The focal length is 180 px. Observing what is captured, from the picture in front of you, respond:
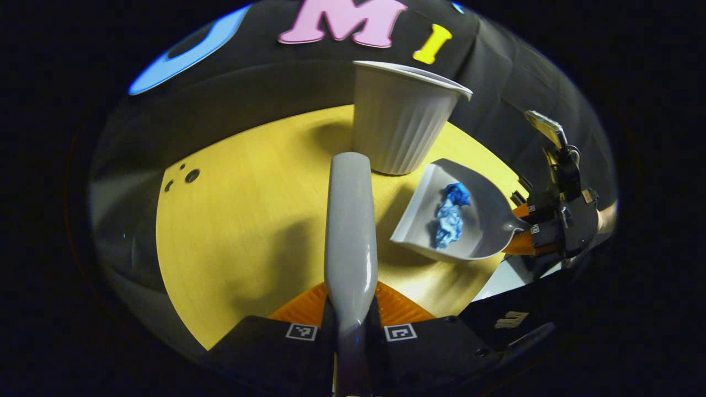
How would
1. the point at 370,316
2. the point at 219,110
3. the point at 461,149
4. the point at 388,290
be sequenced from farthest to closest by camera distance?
the point at 461,149 → the point at 219,110 → the point at 388,290 → the point at 370,316

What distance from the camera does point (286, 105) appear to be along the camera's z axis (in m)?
0.423

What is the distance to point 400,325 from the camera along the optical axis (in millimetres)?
67

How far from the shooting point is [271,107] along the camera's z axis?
397 millimetres

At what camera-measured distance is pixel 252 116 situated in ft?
1.263

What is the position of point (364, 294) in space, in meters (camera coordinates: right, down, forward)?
(0.007, 0.063, 0.092)

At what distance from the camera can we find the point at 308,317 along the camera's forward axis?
0.080m

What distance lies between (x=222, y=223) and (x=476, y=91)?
0.972 meters

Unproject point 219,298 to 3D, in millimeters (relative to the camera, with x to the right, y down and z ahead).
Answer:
(-205, 170, 173)

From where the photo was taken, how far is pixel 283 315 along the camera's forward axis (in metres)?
0.078

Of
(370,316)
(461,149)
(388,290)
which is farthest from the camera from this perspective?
(461,149)

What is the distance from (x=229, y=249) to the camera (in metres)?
0.226

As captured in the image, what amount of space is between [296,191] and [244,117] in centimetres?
32.6

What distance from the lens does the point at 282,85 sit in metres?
0.345

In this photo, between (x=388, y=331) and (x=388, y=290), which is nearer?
(x=388, y=331)

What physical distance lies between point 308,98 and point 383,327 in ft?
1.938

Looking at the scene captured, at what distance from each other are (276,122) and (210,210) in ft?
1.139

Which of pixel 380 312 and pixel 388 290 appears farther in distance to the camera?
pixel 388 290

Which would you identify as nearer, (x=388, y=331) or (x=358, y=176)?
(x=388, y=331)

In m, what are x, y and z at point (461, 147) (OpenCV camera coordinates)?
(0.336, -0.189, 0.446)

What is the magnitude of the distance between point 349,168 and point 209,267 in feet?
0.940

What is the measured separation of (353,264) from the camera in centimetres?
10.2

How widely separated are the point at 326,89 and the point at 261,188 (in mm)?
400
